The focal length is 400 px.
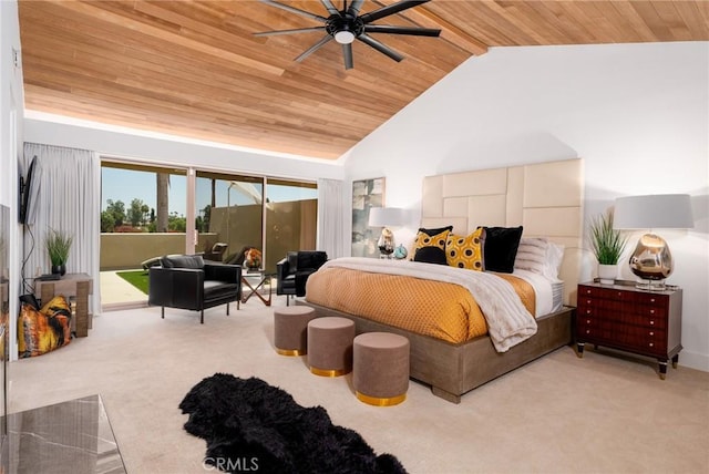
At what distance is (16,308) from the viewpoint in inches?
135

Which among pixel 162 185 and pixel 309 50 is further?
pixel 162 185

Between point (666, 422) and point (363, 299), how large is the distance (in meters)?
2.14

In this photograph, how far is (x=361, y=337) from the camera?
2756mm

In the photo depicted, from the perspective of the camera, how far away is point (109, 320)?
4.70 meters

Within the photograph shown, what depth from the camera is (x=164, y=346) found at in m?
3.73

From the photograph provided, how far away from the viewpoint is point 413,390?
2834 mm

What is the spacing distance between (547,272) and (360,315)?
197 cm

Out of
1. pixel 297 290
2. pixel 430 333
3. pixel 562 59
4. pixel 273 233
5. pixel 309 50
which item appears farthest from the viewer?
pixel 273 233

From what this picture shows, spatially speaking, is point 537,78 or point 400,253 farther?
point 400,253

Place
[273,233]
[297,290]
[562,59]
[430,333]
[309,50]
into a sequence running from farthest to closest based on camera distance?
[273,233], [297,290], [562,59], [309,50], [430,333]

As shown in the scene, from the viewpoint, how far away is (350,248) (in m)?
7.18

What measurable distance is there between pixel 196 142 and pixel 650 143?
5.51m

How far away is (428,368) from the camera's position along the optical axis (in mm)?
2781

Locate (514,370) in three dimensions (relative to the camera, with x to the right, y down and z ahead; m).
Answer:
(1.30, 1.09, 3.24)

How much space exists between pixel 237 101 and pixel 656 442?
5118mm

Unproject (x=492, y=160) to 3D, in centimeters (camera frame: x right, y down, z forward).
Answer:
(172, -96, 496)

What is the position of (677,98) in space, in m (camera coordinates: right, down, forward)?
(2.84, -1.22, 3.50)

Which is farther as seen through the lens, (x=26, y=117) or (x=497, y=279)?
(x=26, y=117)

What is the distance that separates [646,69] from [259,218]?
545 cm

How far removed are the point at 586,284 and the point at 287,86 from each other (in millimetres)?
3966

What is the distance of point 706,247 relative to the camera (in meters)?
3.34

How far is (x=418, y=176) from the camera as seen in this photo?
591 centimetres
